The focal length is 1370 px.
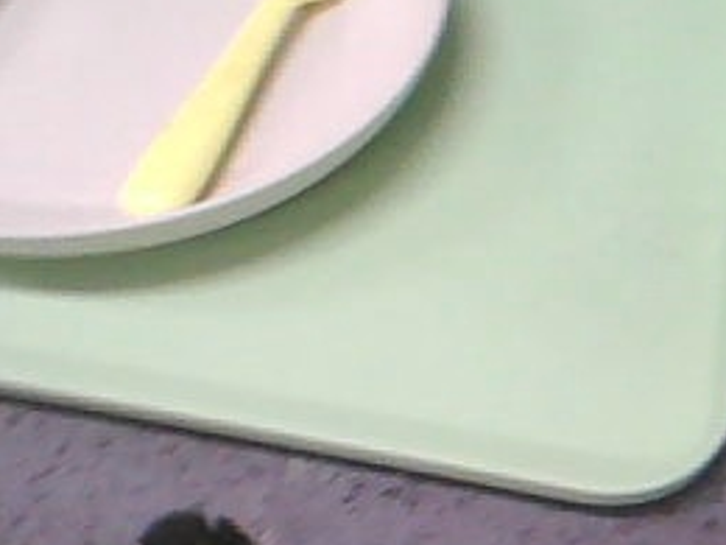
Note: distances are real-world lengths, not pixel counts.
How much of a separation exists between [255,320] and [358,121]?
64 millimetres

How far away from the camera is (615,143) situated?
42.2 centimetres

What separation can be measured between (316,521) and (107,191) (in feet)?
0.430

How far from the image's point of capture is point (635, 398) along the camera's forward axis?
0.361m

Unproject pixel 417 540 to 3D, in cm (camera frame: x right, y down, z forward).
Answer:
(1.4, 6.6, 34.2)

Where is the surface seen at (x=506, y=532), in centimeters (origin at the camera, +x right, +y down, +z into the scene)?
(3.6, 6.4, 34.1)

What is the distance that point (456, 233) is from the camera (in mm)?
403

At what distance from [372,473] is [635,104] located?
15.6 cm

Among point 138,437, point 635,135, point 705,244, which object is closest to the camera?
point 138,437

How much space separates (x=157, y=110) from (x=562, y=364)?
0.524ft

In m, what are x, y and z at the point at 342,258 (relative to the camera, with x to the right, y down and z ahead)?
(-0.006, -0.004, 0.400)

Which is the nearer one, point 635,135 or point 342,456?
point 342,456

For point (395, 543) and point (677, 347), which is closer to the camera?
point (395, 543)

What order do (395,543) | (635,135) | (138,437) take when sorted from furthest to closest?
1. (635,135)
2. (138,437)
3. (395,543)

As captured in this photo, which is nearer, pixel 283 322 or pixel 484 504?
pixel 484 504

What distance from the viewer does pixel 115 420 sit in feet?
1.218

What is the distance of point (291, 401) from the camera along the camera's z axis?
367 mm

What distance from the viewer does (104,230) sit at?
1.221 ft

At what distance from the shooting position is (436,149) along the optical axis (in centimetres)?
42.6

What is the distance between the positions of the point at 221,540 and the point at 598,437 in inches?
10.11

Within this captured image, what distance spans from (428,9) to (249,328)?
0.398 feet

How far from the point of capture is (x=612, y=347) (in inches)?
14.65

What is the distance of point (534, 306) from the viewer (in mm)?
383
